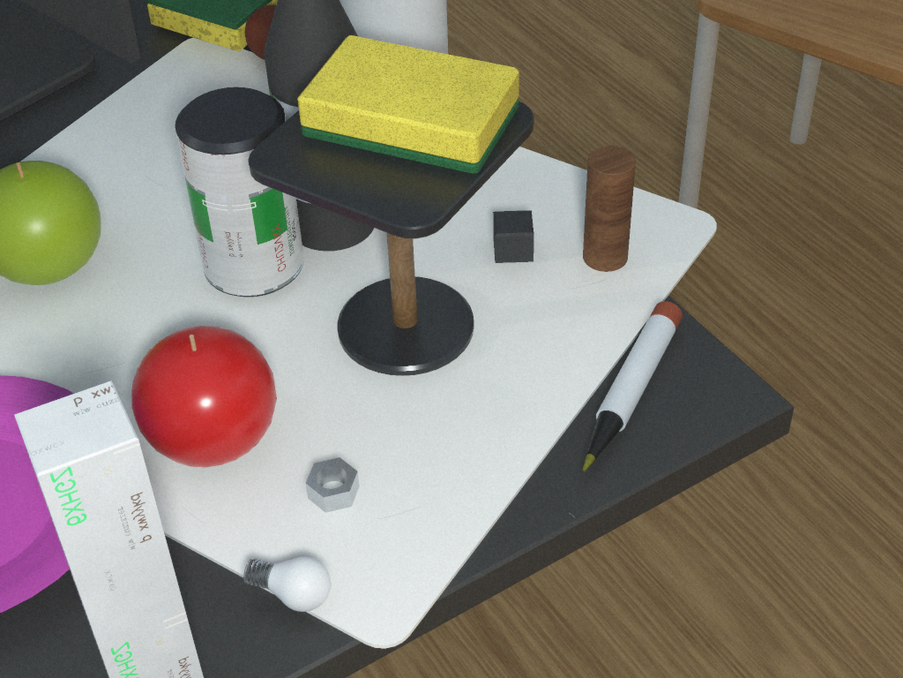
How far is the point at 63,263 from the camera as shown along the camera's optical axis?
0.889 meters

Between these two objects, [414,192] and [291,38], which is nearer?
[414,192]

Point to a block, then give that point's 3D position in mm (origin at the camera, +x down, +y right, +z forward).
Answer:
[513, 237], at (-66, 40, 909)

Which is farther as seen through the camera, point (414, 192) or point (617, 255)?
point (617, 255)

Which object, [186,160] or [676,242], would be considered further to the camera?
[676,242]

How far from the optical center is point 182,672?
2.247 feet

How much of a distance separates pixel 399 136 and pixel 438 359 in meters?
0.158

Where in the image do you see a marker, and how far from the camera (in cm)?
(633, 377), 82.7 cm

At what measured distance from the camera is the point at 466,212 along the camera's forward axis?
0.964 m

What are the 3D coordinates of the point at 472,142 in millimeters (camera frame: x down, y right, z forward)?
(-103, 11, 737)

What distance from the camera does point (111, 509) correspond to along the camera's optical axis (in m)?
0.590

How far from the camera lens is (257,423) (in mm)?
776

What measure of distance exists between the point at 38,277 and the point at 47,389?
9.4cm

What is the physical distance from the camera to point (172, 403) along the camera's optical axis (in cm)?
75.7

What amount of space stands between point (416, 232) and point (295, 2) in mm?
189

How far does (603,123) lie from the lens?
2.398m

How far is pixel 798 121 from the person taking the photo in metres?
2.312

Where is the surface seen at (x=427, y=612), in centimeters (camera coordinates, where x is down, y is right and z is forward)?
(14.3, -1.3, 73.4)

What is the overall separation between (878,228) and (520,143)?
153.6 cm
